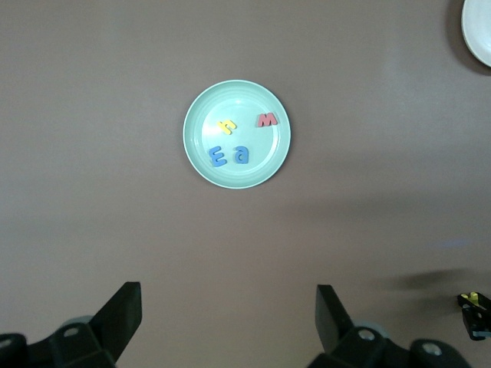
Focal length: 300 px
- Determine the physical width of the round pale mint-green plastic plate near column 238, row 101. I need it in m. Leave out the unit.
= 0.198
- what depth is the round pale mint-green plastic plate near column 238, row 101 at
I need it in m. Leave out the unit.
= 0.559
